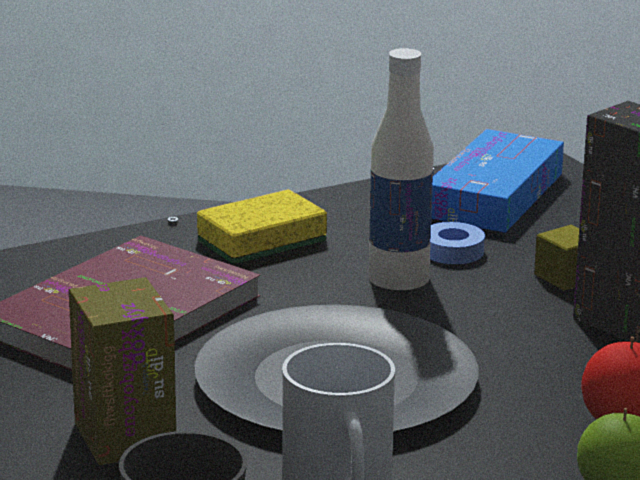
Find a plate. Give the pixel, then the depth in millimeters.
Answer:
(272,336), 1771 millimeters

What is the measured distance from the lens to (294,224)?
1.96 meters

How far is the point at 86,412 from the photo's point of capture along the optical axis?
62.54 inches

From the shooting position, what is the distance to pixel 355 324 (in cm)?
179.3

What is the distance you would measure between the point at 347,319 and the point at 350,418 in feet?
1.11

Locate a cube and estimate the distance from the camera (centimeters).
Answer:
[557, 256], 188.3 centimeters

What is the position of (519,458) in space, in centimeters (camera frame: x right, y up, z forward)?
(16.3, -17.9, 159.1)

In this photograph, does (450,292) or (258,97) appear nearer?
(450,292)

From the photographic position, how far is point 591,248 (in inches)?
70.48

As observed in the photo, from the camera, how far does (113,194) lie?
4497 mm

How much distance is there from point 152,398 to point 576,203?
2.255 ft

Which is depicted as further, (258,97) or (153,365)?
(258,97)

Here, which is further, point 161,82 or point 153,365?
point 161,82

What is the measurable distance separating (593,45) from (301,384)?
2.74 m

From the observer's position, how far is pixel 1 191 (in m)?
4.51

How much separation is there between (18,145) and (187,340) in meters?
2.79

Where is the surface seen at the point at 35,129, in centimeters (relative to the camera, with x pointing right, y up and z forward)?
(-65.5, 25.5, 447.4)

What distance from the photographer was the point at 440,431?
1.63m

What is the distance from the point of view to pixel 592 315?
1812 millimetres
